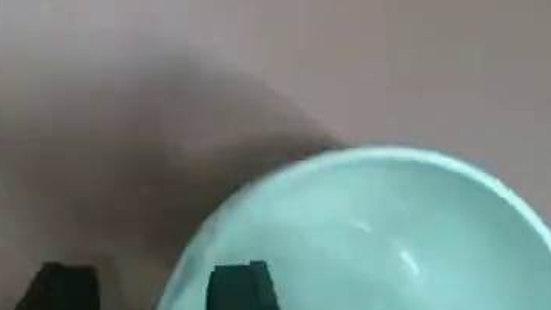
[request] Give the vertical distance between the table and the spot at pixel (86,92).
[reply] 0 cm
